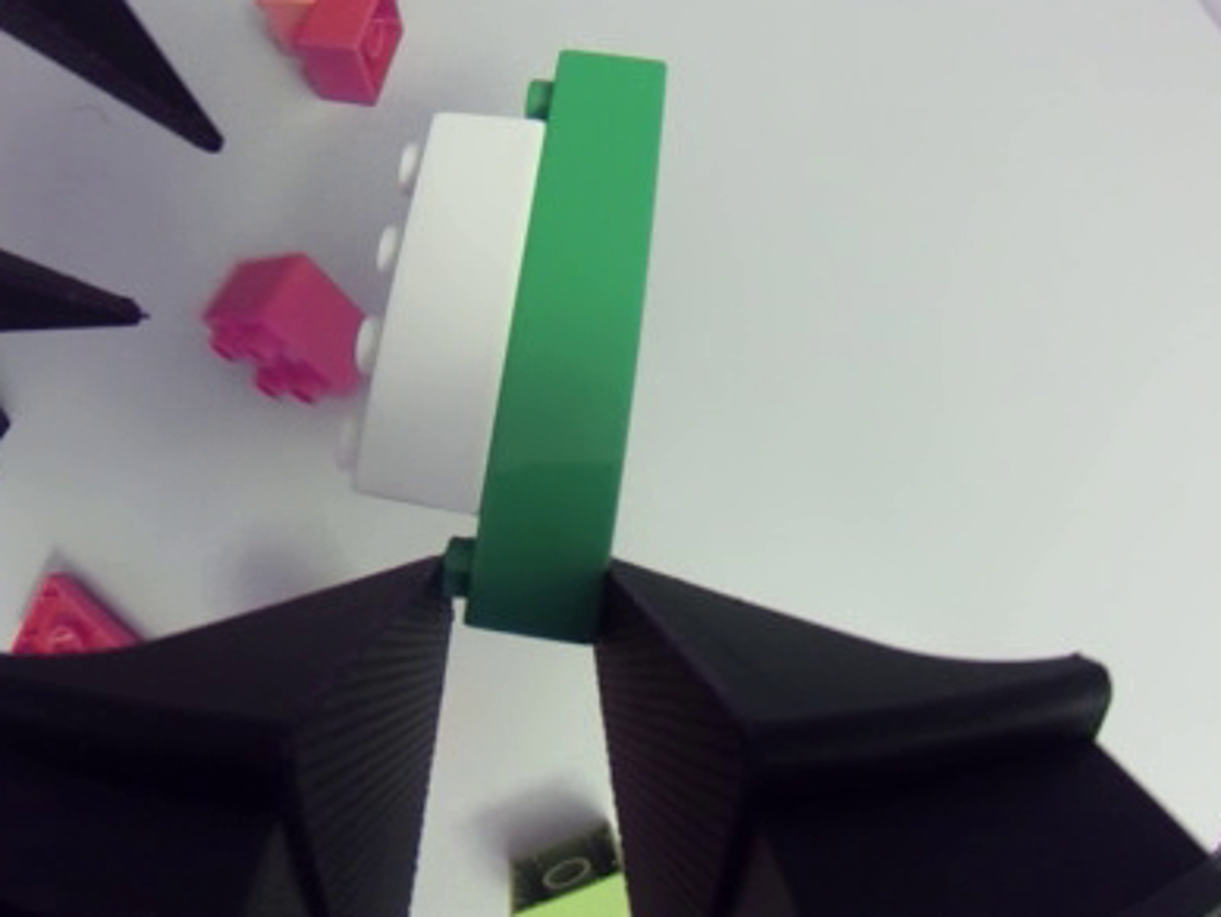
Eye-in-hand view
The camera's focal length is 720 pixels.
Question: How broad is the white brick located at (450, 299) in cm?
Answer: From the image, the width of the white brick located at (450, 299) is estimated at 2.2 centimetres.

Question: what is distance of the long green plate located at (575, 328) to the camera
Give it in cm.
Answer: The long green plate located at (575, 328) appears at a camera distance of 11.9 centimetres.

